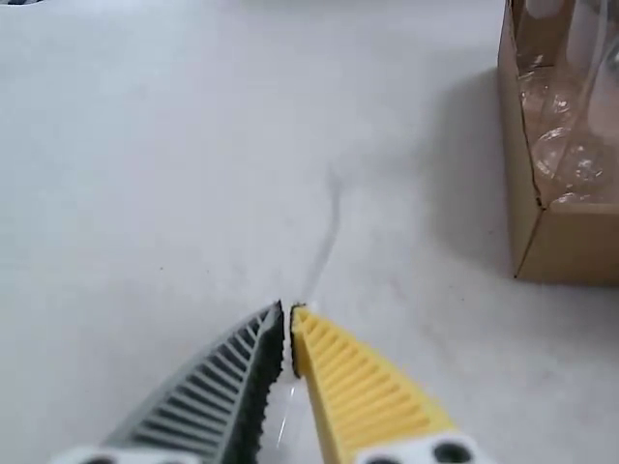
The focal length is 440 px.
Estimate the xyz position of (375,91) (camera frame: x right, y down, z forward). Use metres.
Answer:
(0.043, -0.093, 0.291)

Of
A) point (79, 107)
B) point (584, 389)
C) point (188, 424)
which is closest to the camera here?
point (188, 424)

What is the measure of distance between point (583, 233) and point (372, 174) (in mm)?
115

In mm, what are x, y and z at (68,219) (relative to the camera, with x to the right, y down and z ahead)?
(-155, -8, 279)

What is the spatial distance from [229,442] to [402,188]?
7.17 inches

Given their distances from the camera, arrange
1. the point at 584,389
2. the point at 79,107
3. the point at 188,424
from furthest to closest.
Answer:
the point at 79,107 → the point at 584,389 → the point at 188,424

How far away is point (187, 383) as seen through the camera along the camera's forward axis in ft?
0.318

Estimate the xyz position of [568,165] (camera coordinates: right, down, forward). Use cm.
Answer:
(12.9, -3.3, 22.0)

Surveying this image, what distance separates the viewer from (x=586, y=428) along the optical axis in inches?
6.31

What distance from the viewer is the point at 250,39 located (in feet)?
1.169

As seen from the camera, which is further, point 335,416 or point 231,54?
point 231,54

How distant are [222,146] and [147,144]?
58 mm

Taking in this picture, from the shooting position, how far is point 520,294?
194 mm

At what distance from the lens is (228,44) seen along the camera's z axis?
1.168ft

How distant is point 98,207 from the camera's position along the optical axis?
28.0 centimetres

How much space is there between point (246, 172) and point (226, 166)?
15 mm

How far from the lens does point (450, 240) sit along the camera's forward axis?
0.711 feet

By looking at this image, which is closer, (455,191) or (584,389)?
(584,389)

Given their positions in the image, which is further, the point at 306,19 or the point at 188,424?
the point at 306,19

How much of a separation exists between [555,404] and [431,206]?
4.17 inches

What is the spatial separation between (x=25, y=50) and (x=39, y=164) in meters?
0.177

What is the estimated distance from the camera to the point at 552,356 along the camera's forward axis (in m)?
0.177

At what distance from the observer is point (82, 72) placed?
37.4 cm
